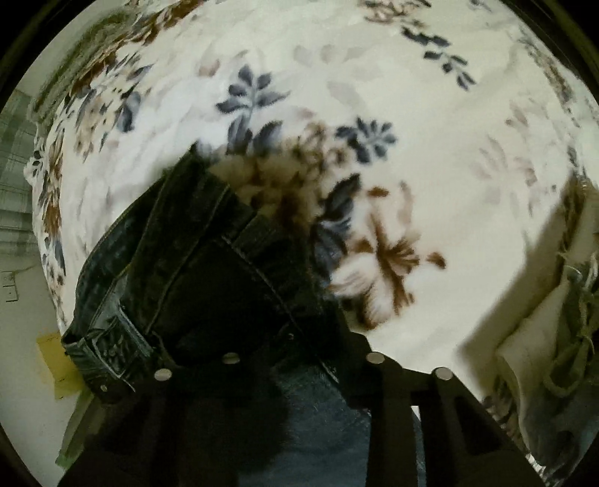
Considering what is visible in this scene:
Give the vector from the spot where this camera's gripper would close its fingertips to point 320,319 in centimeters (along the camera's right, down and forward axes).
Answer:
(0.9, -0.3, -2.2)

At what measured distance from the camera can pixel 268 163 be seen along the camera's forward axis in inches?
4.91

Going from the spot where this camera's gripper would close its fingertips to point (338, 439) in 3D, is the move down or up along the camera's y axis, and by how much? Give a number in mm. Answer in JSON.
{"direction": "down", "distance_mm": 80}

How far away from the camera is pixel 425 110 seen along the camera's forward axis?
11.8 centimetres

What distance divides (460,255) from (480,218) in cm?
3.1

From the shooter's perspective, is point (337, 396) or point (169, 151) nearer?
point (337, 396)

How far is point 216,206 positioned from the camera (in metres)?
0.11

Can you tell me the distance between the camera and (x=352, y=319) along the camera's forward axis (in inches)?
4.82

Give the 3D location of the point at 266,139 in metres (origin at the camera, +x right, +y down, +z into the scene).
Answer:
(-0.022, -0.069, 0.125)

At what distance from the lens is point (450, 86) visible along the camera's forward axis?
11.5 centimetres

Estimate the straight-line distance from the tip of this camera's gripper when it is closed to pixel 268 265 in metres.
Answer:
0.04

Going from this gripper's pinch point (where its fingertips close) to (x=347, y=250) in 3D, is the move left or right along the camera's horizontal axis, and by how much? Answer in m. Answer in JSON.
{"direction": "right", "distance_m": 0.024}

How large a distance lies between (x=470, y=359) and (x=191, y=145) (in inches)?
9.48

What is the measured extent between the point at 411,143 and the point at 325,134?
54mm

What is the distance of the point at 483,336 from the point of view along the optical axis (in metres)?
0.12

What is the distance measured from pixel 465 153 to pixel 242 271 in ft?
0.53

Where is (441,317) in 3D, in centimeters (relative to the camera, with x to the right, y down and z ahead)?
(8.6, 3.9, 11.9)

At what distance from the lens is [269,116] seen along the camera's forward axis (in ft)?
0.41

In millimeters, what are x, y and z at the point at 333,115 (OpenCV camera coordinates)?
(19, -86, 122)

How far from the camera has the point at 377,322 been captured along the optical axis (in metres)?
0.12

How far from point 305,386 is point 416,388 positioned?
0.200 feet

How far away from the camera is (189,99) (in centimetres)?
12.8

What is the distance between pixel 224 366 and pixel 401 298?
99mm
